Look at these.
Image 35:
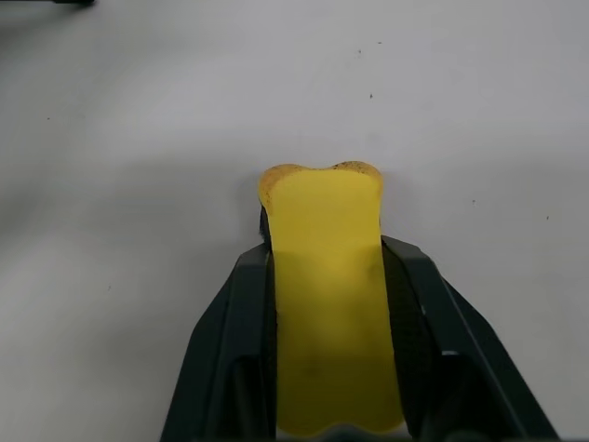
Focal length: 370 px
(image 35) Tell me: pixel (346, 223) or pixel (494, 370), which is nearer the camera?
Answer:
Pixel (494, 370)
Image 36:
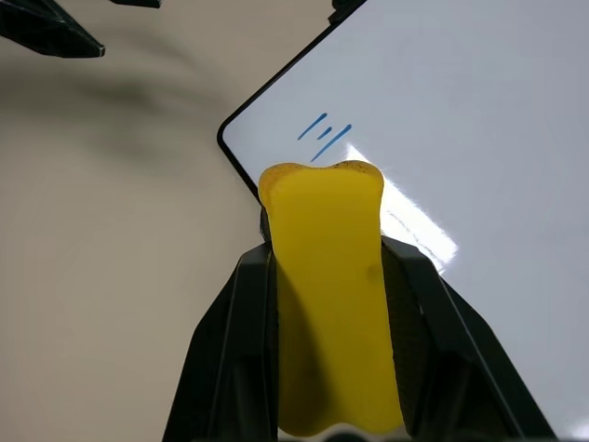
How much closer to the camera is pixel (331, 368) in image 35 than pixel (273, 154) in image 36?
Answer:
0.137 m
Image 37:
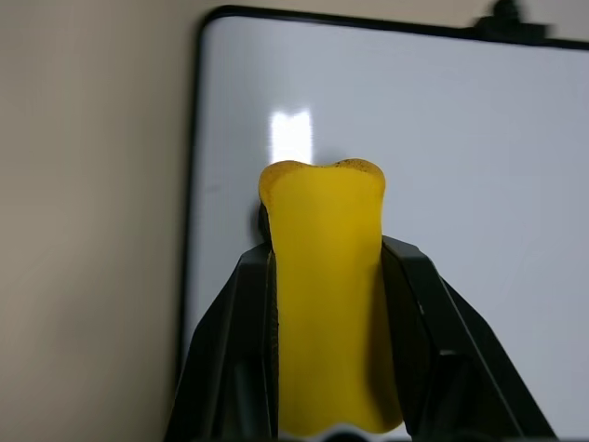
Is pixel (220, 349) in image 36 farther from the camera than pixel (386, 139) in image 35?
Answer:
No
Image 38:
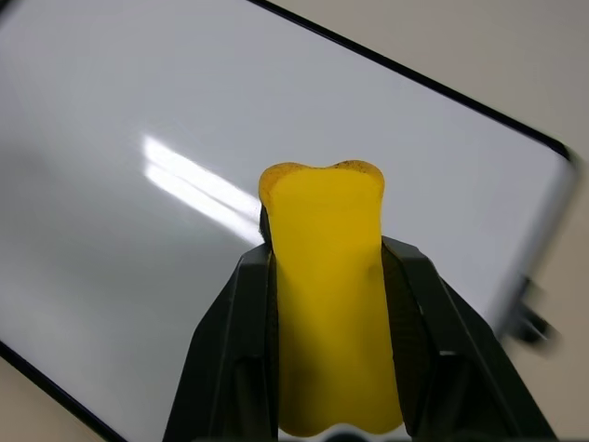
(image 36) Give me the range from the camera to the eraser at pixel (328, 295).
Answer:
0.087 m
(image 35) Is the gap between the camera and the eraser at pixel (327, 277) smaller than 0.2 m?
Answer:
Yes
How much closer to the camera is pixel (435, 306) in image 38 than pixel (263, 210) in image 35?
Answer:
0.034 m
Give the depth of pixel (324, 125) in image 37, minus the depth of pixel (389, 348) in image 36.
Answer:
0.044 m
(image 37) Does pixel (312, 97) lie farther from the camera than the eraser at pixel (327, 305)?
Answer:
Yes
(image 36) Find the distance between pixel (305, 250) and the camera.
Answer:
0.087 m
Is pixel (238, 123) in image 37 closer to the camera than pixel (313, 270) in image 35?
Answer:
No
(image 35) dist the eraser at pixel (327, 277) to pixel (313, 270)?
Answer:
0.004 m
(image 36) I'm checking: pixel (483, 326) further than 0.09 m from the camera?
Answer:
No
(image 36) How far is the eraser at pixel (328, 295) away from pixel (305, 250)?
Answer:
0.012 m
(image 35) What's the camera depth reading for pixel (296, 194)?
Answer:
0.095 m
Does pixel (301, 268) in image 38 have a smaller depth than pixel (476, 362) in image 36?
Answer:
No
